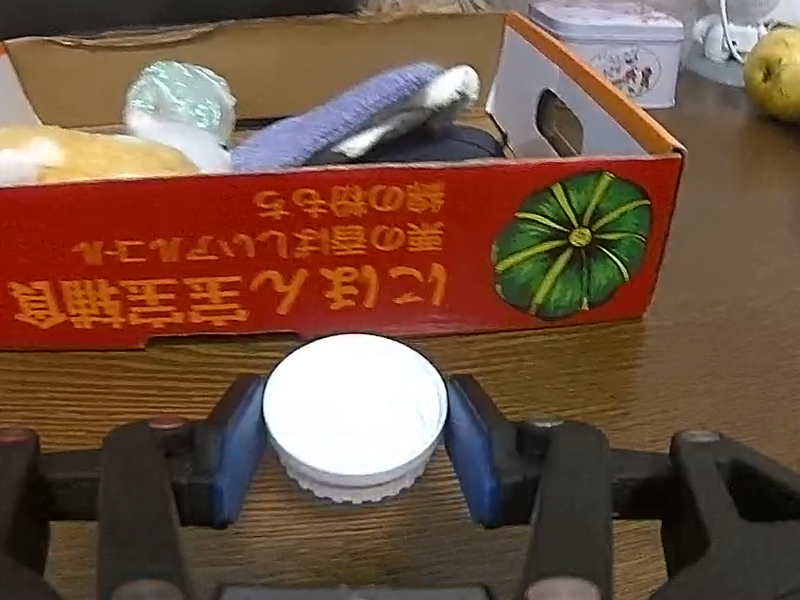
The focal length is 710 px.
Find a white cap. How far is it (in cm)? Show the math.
Pixel: (355, 419)
Edges: (264, 419), (446, 419)
Size in pixels = 446 - 264 = 182 px
Physical size ≈ 3.4 cm
Distance from the camera = focal length × physical size / size in pixels = 710 × 3.4 / 182 = 13.3 cm
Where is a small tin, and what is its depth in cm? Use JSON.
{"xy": [612, 49], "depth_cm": 46.0}
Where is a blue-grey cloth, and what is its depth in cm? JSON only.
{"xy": [351, 127], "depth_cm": 25.3}
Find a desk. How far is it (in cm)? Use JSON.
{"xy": [790, 250], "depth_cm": 30.6}
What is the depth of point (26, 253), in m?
0.224
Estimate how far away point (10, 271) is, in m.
0.227
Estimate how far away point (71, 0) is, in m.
0.441
